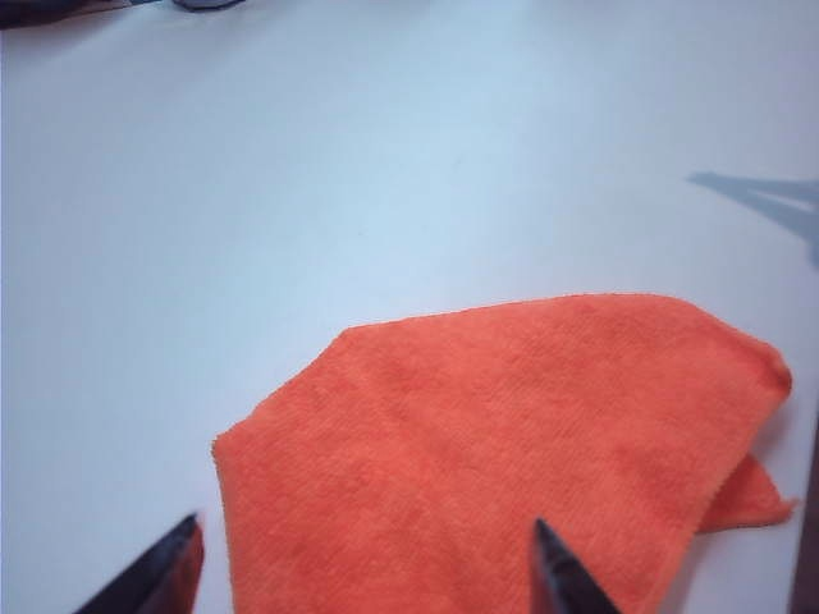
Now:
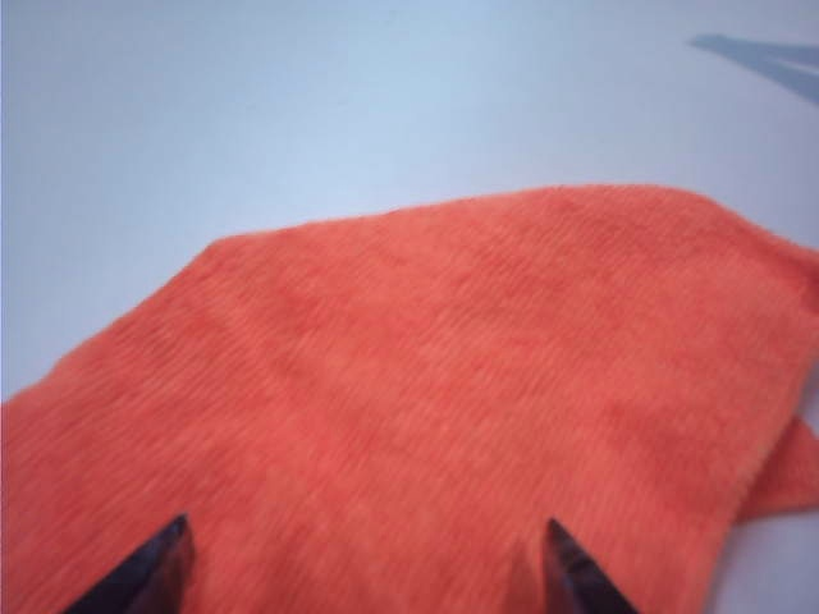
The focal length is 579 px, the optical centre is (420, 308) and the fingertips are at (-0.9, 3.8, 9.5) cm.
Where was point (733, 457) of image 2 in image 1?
[700, 482]
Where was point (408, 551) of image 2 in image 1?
[483, 527]
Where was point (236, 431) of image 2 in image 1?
[368, 453]
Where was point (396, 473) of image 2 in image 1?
[473, 481]
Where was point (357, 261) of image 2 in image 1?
[443, 344]
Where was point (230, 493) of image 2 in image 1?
[367, 490]
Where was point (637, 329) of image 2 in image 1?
[638, 396]
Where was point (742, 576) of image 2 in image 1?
[711, 567]
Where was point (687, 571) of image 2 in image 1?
[667, 553]
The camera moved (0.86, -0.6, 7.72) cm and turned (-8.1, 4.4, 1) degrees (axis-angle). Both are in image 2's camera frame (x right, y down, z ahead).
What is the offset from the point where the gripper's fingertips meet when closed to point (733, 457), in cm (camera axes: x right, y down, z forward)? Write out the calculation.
Match in image 1: (700, 482)
Lens distortion: small
With the camera's turn undone = (700, 482) rotated by (8.1, -4.4, -1) degrees = (642, 388)
Parallax in x = 642 - 733 = -91 px
Pixels from centre = 642 - 420 = 222 px
Depth = (focal length * move right - pixels from centre * move ahead) / parallax = (579 * 0.86 - 222 * 7.72) / (-91) = (497.94 - 1713.84) / (-91) = -1215.9 / (-91) = 13.4 cm
Right of the camera = (x - centre x) * depth / focal length = (733 - 420) * 13.4 / 579 = 7.2 cm
Down from the camera = (y - centre y) * depth / focal length = (457 - 308) * 13.4 / 579 = 3.4 cm
From the fingertips = (right, down, depth) - fingertips = (7.2, 3.4, 13.4) - (-0.9, 3.8, 9.5) = (8.1, -0.4, 3.9) cm
Between the fingers? no
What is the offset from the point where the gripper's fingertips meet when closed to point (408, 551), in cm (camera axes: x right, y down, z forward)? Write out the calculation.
Match in image 1: (483, 527)
Lens distortion: small
With the camera's turn undone = (483, 527) rotated by (8.1, -4.4, -1) degrees = (439, 436)
Parallax in y = 436 - 551 = -115 px
Pixels from centre = 436 - 308 = 128 px
Depth = (focal length * move down - pixels from centre * move ahead) / parallax = (579 * (-0.6) - 128 * 7.72) / (-115) = (-347.4 - 988.16) / (-115) = -1335.56 / (-115) = 11.6 cm
Right of the camera = (x - centre x) * depth / focal length = (408 - 420) * 11.6 / 579 = -0.2 cm
Down from the camera = (y - centre y) * depth / focal length = (551 - 308) * 11.6 / 579 = 4.9 cm
From the fingertips = (right, down, depth) - fingertips = (-0.2, 4.9, 11.6) - (-0.9, 3.8, 9.5) = (0.7, 1.1, 2.1) cm
Between the fingers? no
